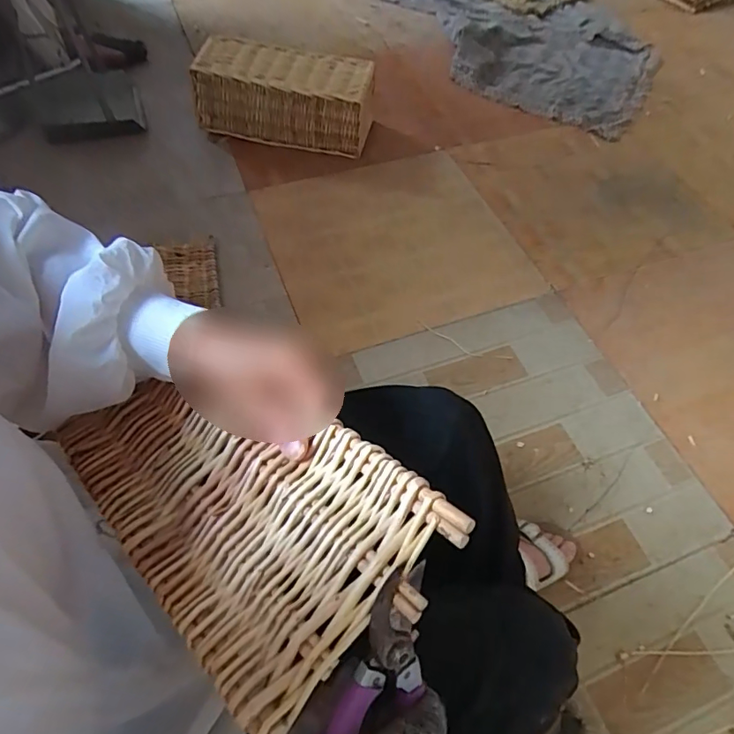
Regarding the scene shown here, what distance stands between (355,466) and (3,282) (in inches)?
11.00

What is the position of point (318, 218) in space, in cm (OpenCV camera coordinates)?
(-13.3, -40.3, 136.5)

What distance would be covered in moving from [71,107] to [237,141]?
1.627ft

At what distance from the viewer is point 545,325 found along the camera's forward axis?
1193mm

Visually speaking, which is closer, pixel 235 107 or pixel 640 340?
pixel 640 340

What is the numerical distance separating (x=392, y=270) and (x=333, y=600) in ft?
3.58

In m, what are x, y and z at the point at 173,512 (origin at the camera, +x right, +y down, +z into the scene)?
(-0.135, 0.101, 0.351)

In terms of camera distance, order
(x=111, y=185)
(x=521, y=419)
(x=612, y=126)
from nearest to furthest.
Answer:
(x=521, y=419) → (x=111, y=185) → (x=612, y=126)

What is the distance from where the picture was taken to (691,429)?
1.04m

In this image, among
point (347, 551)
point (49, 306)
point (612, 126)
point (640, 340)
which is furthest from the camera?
point (612, 126)

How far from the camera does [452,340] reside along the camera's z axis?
3.704ft

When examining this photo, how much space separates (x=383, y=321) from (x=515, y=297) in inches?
13.12

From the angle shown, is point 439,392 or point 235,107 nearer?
point 439,392

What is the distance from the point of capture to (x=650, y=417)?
1052 mm

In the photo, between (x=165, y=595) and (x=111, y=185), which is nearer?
(x=165, y=595)

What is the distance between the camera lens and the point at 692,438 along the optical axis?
1.03m

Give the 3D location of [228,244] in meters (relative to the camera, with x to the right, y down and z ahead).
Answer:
(-0.365, -0.323, 1.332)

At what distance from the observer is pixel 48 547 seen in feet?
0.98

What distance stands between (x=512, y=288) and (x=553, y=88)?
43.20 inches

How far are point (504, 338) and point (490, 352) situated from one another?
63 mm

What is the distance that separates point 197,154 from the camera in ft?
4.94

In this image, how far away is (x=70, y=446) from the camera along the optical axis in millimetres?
418

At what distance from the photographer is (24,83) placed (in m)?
1.50
